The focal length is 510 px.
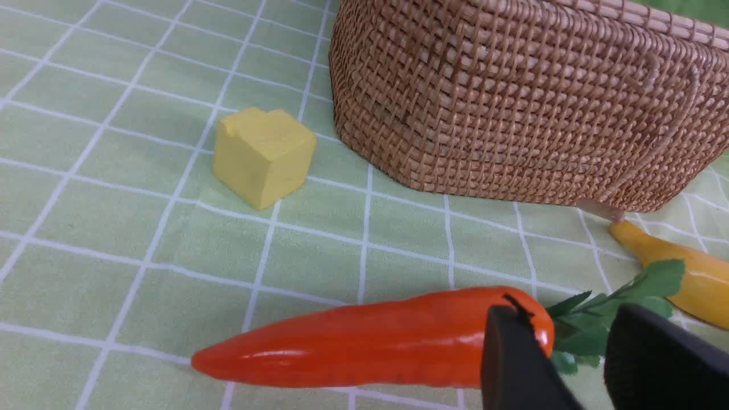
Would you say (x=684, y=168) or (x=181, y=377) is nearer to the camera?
(x=181, y=377)

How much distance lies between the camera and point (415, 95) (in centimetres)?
26.9

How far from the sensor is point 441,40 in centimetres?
24.6

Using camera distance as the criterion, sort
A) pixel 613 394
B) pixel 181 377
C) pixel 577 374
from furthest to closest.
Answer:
pixel 577 374, pixel 181 377, pixel 613 394

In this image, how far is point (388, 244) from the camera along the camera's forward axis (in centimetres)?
26.8

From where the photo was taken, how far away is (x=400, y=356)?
0.196 meters

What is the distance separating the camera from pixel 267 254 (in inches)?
9.35

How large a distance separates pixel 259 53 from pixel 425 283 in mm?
195

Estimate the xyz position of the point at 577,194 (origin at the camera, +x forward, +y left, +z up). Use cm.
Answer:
(32.6, -13.2, 1.0)

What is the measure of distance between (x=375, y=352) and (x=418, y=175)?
0.125 meters

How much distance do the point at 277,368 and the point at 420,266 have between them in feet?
0.339

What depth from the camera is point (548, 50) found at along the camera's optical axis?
24.4 centimetres

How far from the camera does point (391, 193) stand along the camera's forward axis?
29.4 cm

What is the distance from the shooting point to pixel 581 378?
0.819 ft

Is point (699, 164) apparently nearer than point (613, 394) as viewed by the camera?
No

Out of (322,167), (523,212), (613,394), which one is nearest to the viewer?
(613,394)

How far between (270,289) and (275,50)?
0.635 feet

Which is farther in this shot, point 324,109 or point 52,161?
point 324,109

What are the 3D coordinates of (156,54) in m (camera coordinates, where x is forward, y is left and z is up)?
(0.310, 0.127, 0.094)

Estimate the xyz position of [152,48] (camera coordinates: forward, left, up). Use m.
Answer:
(0.313, 0.131, 0.099)

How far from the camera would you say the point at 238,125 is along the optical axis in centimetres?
23.9

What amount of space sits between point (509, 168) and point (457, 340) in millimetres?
131

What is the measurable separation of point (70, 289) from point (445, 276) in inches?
6.61
